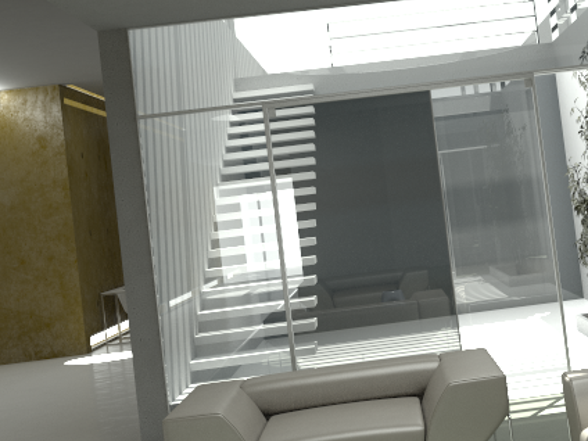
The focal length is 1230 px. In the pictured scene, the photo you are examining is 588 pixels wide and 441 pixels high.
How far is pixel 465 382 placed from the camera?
17.4 feet

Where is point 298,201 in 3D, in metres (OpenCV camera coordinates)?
(0.03, -0.12, 8.05)

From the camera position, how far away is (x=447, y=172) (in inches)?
314

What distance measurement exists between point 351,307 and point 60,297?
8.09m

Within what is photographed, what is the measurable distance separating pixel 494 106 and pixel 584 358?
2.45 meters

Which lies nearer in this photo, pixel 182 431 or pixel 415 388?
pixel 182 431

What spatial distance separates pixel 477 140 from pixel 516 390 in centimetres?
164

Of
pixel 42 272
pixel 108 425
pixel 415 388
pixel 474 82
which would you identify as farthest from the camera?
pixel 42 272

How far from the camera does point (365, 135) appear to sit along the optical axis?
26.3 ft

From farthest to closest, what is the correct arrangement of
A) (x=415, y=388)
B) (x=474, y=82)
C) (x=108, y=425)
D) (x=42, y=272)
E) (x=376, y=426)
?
(x=42, y=272), (x=108, y=425), (x=474, y=82), (x=415, y=388), (x=376, y=426)

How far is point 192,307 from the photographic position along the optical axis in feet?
26.7

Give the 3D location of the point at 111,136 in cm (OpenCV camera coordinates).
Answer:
(-117, -55, 817)

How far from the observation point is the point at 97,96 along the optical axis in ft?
57.6

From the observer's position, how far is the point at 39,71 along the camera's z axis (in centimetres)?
1416

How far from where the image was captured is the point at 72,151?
15.8 meters

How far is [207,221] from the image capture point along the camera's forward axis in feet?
26.7

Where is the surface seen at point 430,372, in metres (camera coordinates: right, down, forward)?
(0.67, 0.74, 6.03)

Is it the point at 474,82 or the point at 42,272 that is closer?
the point at 474,82

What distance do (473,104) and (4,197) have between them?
886cm

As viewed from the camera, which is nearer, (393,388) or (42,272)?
(393,388)

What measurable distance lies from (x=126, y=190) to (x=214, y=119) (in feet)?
2.36

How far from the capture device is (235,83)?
8.11 m

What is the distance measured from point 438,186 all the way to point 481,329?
0.97 meters
